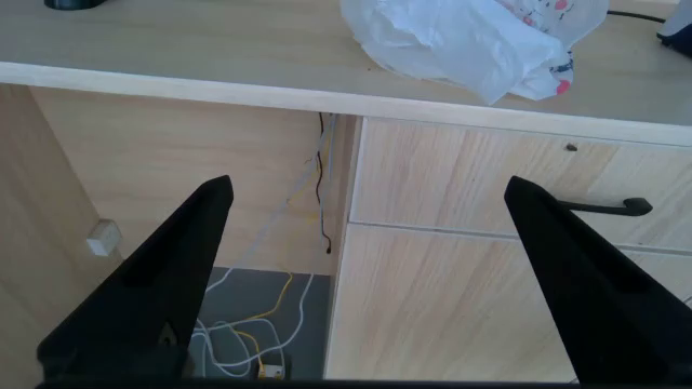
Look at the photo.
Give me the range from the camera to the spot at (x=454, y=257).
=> 41.5 cm
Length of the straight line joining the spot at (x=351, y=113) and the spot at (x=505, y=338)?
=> 45.7 cm
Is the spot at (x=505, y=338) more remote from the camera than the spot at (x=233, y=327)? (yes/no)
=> no
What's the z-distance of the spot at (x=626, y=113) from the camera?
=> 29.5 cm
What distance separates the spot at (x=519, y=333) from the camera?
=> 53.8 cm
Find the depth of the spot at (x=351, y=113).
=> 28.5 cm
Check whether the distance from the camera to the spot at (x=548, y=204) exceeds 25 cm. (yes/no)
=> no
